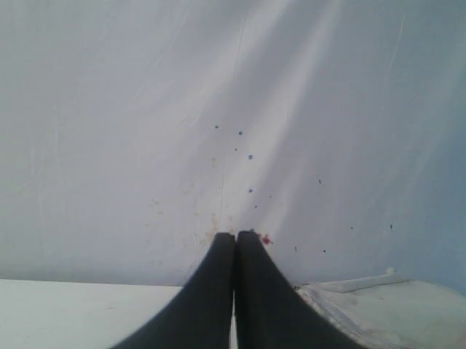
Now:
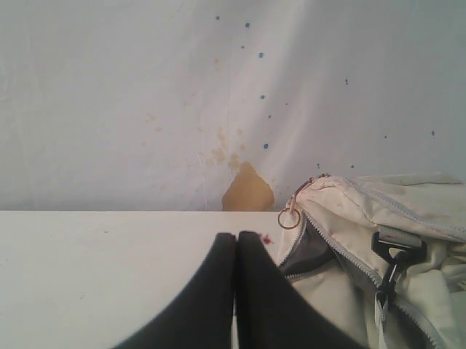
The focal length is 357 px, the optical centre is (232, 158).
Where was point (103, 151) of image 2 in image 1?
[110, 230]
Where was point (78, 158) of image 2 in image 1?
[87, 235]
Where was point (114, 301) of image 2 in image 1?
out of view
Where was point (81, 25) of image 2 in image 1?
[102, 129]
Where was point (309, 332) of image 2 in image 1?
on the gripper
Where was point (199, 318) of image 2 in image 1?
on the gripper
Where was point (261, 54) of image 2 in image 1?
[250, 156]
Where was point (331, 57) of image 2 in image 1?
[307, 162]
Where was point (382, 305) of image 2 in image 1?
out of view
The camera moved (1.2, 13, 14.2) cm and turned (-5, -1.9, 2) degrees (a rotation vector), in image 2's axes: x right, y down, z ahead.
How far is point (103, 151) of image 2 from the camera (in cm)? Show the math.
In image 1: (110, 230)
Lens distortion: small
Without the rotation = (110, 230) rotated by (5, 1.9, -2) degrees = (127, 201)
Parallax in y = 201 - 151 = 50 px
Pixels from centre = 201 - 158 = 43 px
Depth = (focal length * move down - pixels from centre * move ahead) / parallax = (357 * 13 - 43 * 14.2) / 50 = (4641 - 610.6) / 50 = 4030.4 / 50 = 80.6 cm
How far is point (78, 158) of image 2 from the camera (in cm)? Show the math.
In image 1: (87, 235)
Lens distortion: small
Without the rotation = (87, 235) rotated by (5, 1.9, -2) degrees = (105, 207)
Parallax in y = 207 - 158 = 49 px
Pixels from centre = 207 - 158 = 49 px
Depth = (focal length * move down - pixels from centre * move ahead) / parallax = (357 * 13 - 49 * 14.2) / 49 = (4641 - 695.8) / 49 = 3945.2 / 49 = 80.5 cm
